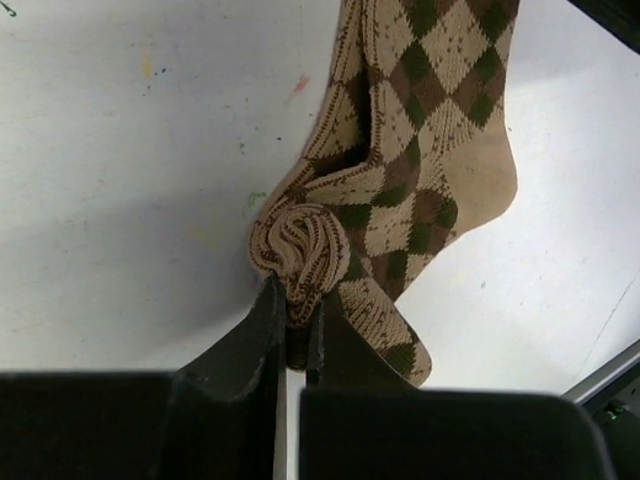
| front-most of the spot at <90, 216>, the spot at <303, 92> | the spot at <90, 216> |
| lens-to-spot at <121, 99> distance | 12.6 cm |
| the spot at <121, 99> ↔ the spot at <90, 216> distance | 3.3 cm |
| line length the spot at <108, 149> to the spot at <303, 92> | 6.2 cm |
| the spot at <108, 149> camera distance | 12.9 cm |
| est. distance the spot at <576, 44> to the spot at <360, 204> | 14.1 cm |
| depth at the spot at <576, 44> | 22.1 cm |
